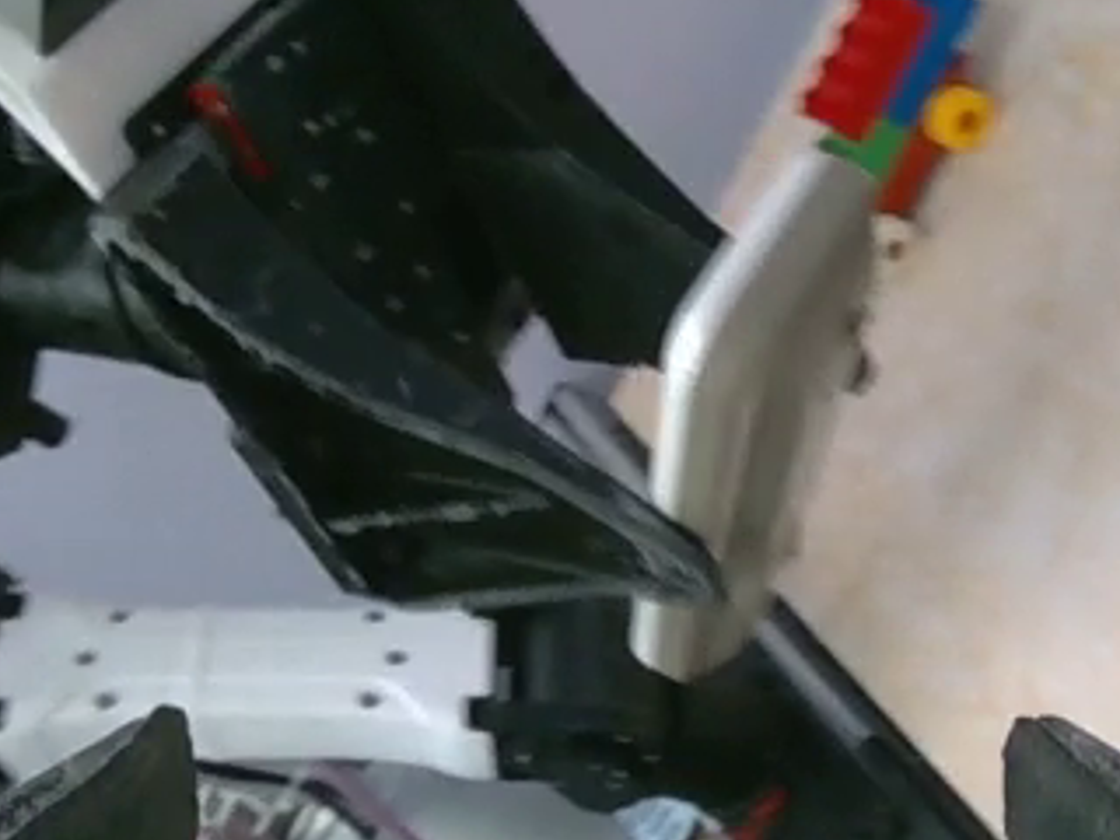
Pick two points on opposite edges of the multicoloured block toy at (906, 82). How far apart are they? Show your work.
True size ≈ 7.9 cm
Edges: (845, 24), (974, 147)
Apparent size = √((974 - 845)² + (147 - 24)²) = 178 px
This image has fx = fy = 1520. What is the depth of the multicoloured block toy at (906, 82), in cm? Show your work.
Depth = focal length · true size / apparent size = 1520 · 7.9 / 178 = 67.5 cm
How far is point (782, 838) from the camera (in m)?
0.65
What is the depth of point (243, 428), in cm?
27.1
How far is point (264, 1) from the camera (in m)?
0.28
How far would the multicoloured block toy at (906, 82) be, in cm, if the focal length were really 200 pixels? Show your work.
Depth = focal length · true size / apparent size = 200 · 7.9 / 178 = 8.9 cm
